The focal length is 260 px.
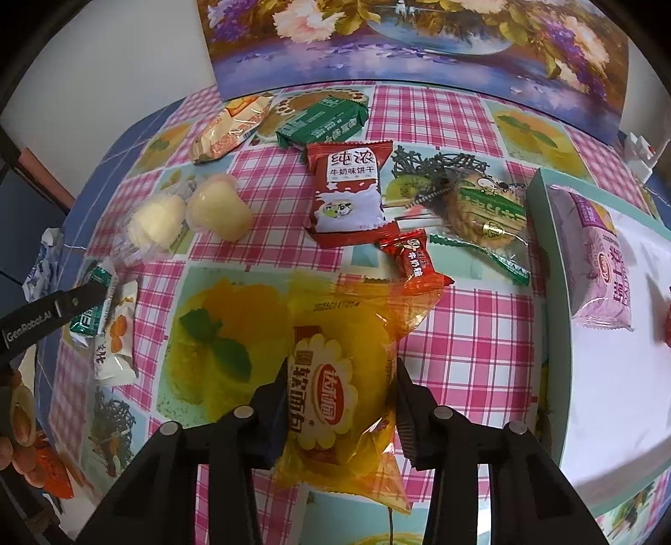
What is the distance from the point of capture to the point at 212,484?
45 millimetres

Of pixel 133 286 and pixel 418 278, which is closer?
pixel 418 278

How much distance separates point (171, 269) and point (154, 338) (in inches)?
2.25

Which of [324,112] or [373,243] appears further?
[324,112]

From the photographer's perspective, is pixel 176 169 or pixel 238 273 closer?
pixel 238 273

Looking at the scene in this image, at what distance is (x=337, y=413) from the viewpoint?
7.9cm

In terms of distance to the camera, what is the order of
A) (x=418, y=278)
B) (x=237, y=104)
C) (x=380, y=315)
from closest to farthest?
(x=380, y=315), (x=418, y=278), (x=237, y=104)

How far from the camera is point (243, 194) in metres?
0.190

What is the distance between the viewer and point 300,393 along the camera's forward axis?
0.085m

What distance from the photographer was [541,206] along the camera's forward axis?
12.2cm

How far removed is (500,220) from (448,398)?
104 mm

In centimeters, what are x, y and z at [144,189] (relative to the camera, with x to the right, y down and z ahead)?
(-24.6, -13.3, 23.5)

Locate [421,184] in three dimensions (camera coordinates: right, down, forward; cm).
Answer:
(5.8, -7.9, 16.6)

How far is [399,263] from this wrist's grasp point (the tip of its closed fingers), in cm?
6.3

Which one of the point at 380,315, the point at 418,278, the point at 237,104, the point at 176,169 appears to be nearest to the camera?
the point at 380,315

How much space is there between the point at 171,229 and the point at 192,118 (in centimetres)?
27.0

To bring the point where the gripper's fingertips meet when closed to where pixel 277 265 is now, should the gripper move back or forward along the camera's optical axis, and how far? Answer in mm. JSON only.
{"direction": "forward", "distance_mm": 32}

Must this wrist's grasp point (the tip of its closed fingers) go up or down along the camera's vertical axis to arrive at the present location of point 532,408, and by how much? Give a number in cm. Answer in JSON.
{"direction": "down", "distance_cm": 2.8}

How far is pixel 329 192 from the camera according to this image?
143 mm

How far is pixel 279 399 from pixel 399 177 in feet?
0.537

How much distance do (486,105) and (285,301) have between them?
29.5 centimetres

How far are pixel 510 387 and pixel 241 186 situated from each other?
242mm

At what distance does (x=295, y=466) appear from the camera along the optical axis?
8.1 centimetres

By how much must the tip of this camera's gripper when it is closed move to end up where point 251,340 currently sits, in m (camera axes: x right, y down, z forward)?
(-0.054, -0.010, 0.017)

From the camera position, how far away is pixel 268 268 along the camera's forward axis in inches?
6.36

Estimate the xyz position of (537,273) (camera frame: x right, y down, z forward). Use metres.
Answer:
(0.127, -0.014, 0.131)

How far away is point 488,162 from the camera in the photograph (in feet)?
0.542
